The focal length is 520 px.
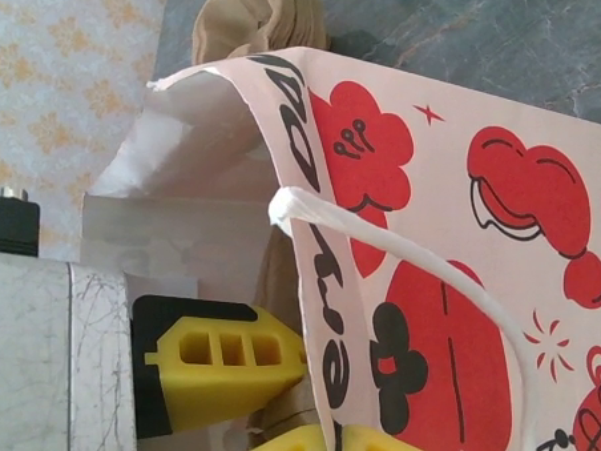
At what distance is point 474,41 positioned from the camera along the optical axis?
389mm

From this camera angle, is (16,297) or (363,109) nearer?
(16,297)

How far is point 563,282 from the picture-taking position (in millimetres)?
160

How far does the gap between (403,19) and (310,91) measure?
358mm

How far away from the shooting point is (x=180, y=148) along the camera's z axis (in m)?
0.152

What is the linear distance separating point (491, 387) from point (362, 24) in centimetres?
41.7

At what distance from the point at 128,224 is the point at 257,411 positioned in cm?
7.9

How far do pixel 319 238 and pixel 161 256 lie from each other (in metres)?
0.104

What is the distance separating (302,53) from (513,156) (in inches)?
3.16

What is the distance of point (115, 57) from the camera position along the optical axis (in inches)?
32.47

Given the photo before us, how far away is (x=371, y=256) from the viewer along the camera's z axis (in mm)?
119

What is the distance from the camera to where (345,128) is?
130 millimetres

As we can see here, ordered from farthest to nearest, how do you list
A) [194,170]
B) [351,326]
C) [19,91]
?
1. [19,91]
2. [194,170]
3. [351,326]

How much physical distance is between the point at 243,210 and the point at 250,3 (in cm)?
34.1

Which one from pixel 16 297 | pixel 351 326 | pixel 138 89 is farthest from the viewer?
pixel 138 89

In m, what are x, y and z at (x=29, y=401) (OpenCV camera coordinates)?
(-0.038, 0.025, 0.075)

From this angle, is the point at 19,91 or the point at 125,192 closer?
the point at 125,192

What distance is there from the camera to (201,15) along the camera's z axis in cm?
48.8

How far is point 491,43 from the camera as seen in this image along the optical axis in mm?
378

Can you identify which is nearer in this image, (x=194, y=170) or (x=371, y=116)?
(x=371, y=116)

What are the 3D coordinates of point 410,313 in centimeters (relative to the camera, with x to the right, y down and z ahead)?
(2.6, 2.1, 12.1)

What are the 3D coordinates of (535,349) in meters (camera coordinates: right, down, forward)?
(0.068, 0.036, 0.144)

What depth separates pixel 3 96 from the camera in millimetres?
727
